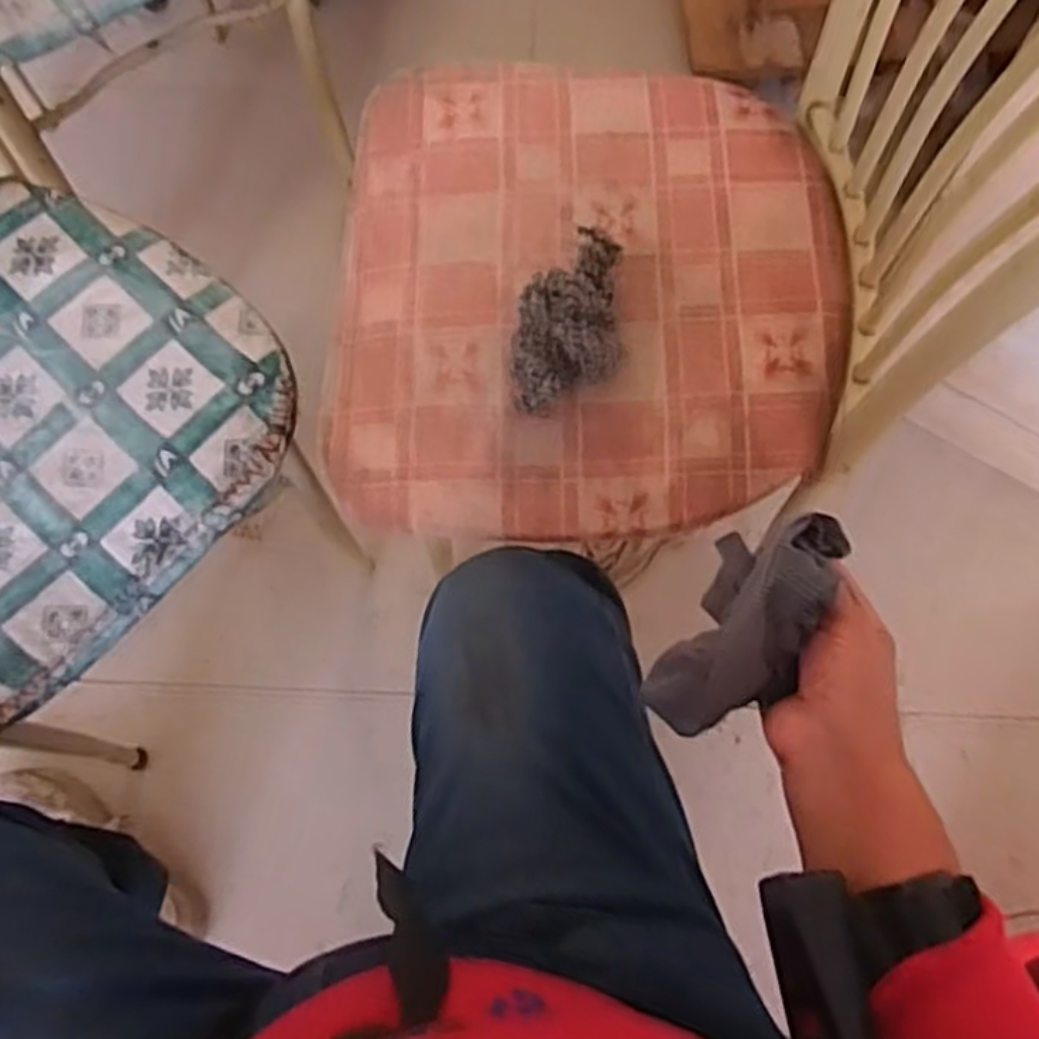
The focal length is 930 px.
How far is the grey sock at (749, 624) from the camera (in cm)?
47.7
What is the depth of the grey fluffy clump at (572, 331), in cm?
60.9
